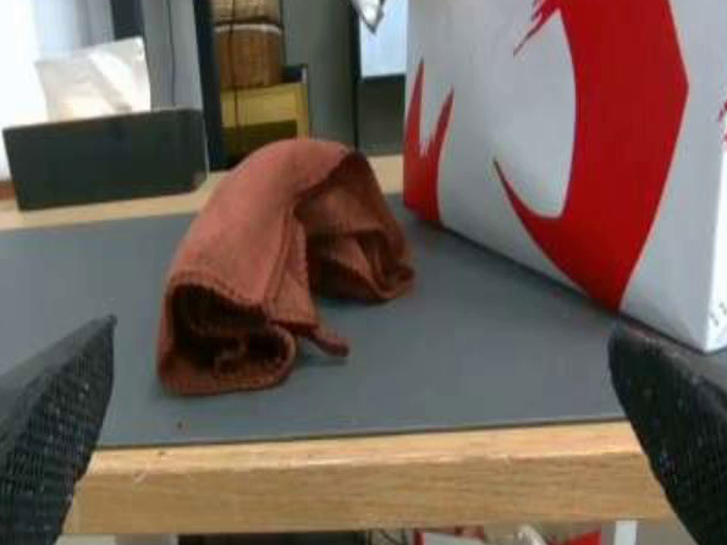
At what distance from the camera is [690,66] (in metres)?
0.26

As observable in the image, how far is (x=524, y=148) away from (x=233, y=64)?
2.05 m

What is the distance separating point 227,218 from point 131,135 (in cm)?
50.1

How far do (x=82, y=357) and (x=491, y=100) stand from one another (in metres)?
0.30

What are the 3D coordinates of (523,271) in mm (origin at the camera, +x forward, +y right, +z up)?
(380, 97, 0)

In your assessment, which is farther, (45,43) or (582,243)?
(45,43)

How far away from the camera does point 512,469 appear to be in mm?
219

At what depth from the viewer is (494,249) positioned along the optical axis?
41.0 centimetres

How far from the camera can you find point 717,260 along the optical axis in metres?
0.27

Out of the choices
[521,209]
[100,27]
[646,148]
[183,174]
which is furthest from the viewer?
[100,27]

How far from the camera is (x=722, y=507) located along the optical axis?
9.5cm

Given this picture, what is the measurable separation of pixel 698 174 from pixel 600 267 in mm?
61

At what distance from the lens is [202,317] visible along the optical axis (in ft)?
0.84

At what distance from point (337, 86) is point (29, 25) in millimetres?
2014

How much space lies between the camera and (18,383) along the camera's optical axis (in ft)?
0.29

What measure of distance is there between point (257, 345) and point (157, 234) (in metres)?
0.30

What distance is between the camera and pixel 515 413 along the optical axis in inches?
9.36

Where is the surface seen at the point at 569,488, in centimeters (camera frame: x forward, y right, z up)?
(22.1, 7.4, -5.9)

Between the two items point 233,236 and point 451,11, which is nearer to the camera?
point 233,236

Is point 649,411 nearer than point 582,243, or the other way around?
point 649,411

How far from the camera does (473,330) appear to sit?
308 mm

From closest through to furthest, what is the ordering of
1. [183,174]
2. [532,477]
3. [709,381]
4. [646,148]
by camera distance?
[709,381], [532,477], [646,148], [183,174]

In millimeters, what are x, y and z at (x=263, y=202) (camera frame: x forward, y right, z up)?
(290, -50, 26)
